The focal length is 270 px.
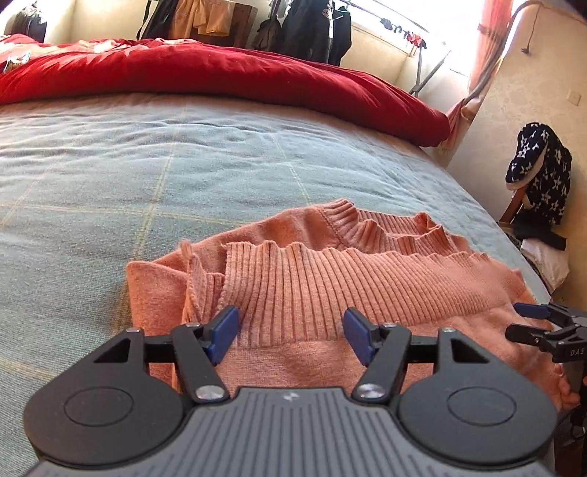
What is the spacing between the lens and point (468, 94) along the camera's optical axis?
142.2 centimetres

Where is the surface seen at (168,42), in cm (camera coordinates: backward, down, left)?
(-62.2, -65.3, 38.5)

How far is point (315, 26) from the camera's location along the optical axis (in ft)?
3.631

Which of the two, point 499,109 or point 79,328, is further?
point 499,109

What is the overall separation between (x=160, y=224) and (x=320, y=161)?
0.267 meters

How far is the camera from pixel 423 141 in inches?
32.16

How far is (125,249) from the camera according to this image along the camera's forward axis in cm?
17.7

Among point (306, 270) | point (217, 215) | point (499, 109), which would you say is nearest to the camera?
point (306, 270)

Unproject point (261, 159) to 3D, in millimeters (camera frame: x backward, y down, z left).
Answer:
(-356, -120, 39)

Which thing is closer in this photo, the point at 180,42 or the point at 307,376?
the point at 307,376

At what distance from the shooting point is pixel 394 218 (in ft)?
1.021

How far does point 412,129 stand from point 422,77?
1.802 m

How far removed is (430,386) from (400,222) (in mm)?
277

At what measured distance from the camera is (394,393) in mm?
63

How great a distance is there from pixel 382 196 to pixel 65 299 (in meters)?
0.380

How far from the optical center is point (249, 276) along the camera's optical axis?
0.571 ft

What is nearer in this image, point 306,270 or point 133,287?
point 133,287

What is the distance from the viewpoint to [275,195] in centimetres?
28.9

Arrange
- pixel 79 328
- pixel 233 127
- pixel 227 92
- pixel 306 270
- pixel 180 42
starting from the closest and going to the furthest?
pixel 79 328, pixel 306 270, pixel 233 127, pixel 227 92, pixel 180 42

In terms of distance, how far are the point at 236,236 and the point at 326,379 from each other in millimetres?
127

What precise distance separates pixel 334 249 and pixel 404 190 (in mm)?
292

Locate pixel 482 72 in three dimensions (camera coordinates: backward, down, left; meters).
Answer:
(-1.231, -1.211, -1.325)

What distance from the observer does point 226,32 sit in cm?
122.2
